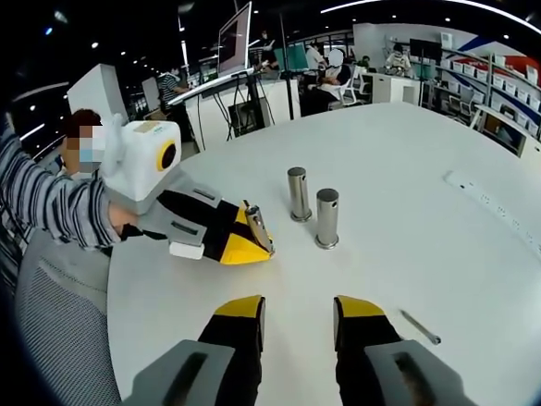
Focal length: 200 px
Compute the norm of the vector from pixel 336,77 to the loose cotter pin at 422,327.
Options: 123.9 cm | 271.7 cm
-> 271.7 cm
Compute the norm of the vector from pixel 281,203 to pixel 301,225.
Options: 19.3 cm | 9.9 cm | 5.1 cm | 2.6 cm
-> 5.1 cm
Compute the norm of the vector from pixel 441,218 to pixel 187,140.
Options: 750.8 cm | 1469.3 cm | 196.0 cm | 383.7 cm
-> 383.7 cm
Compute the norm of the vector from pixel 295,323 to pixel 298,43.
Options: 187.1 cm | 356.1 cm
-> 187.1 cm
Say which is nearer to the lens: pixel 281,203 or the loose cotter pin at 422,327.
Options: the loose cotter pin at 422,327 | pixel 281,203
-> the loose cotter pin at 422,327
